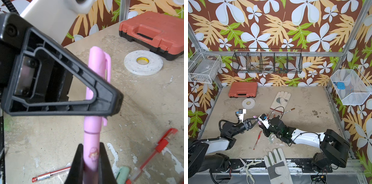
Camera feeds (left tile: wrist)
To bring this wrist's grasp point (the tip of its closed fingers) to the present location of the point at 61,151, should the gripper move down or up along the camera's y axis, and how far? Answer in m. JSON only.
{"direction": "down", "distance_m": 0.076}

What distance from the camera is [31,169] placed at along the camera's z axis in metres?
0.217

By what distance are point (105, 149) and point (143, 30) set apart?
1.564 feet

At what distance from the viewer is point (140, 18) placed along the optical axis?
46.4 centimetres

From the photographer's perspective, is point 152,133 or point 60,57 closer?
point 60,57

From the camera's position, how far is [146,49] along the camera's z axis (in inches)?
16.53

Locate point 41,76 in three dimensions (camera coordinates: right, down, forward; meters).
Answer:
(-0.041, -0.012, 0.080)

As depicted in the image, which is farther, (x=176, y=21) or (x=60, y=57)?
(x=176, y=21)

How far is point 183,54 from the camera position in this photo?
380 millimetres

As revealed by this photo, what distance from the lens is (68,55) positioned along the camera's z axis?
0.071 m

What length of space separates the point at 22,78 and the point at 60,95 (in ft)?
0.123

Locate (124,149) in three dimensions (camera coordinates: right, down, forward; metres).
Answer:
(0.069, 0.113, 0.223)

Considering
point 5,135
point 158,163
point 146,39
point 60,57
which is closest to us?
point 60,57

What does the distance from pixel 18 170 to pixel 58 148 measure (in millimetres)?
91

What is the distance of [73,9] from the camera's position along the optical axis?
0.108m

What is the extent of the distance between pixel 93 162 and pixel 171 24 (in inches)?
20.79

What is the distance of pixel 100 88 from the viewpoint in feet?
0.216

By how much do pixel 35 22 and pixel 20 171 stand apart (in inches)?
10.74

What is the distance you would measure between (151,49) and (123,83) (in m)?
0.184

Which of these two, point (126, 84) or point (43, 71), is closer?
point (43, 71)

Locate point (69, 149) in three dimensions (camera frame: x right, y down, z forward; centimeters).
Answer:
(-5.1, 12.2, 23.2)

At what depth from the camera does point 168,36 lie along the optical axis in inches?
13.84

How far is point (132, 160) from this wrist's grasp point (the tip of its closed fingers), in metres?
0.164

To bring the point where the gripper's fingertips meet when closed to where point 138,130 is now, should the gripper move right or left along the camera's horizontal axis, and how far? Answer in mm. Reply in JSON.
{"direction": "right", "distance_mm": 111}

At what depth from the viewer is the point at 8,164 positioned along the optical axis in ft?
0.742

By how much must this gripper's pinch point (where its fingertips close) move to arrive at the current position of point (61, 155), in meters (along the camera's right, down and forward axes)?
(-0.062, 0.081, 0.133)

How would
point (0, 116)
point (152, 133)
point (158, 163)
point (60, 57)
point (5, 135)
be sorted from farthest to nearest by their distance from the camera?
point (0, 116) → point (5, 135) → point (152, 133) → point (158, 163) → point (60, 57)
